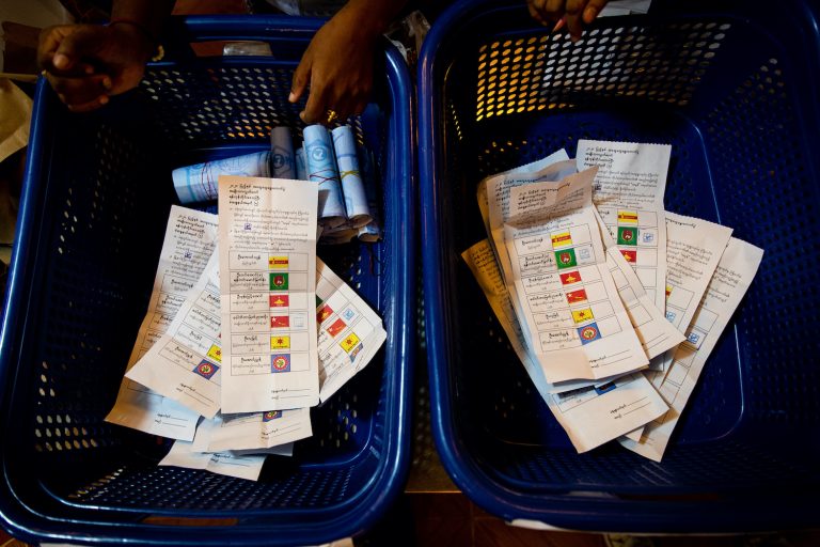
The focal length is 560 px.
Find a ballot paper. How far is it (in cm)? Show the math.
Location: (268, 294)
Opposite edges: (266, 178), (270, 409)
Apparent size = √((270 − 266)² + (409 − 178)²) = 231 px
Real size ≈ 22.5 cm
Depth = focal length × real size / apparent size = 560 × 22.5 / 231 = 54.5 cm
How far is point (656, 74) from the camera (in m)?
0.595
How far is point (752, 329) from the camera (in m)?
0.576
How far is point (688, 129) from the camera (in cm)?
64.2
